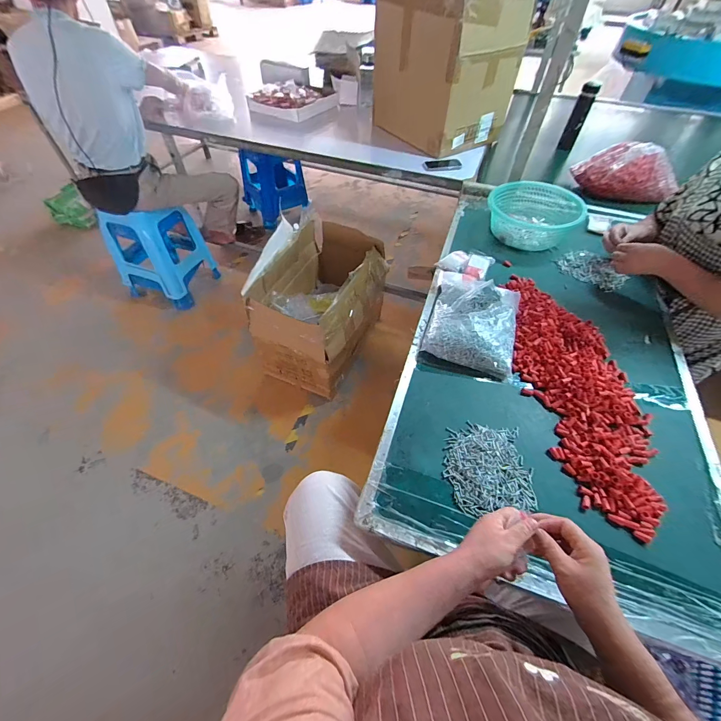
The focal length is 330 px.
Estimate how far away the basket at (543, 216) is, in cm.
104.1
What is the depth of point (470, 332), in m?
0.754
